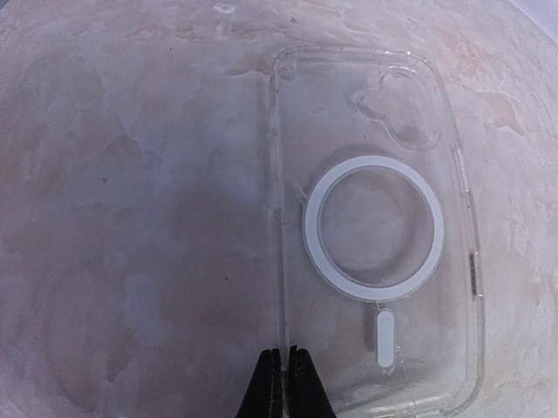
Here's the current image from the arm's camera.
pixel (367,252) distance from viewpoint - 113 millimetres
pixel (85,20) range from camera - 119 millimetres
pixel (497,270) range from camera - 122 millimetres
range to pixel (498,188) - 133 millimetres
